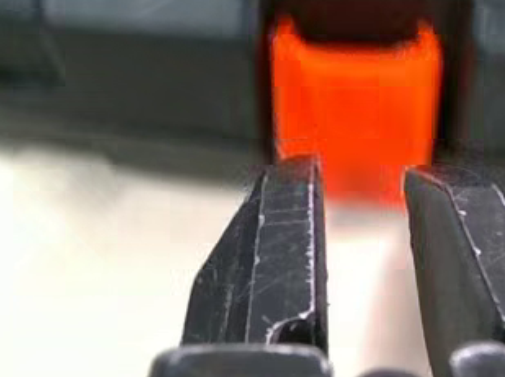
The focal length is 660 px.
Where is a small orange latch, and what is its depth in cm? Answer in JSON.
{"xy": [357, 106], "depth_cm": 11.3}
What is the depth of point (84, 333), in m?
0.154
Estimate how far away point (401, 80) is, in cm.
10.9
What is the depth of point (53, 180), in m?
0.177
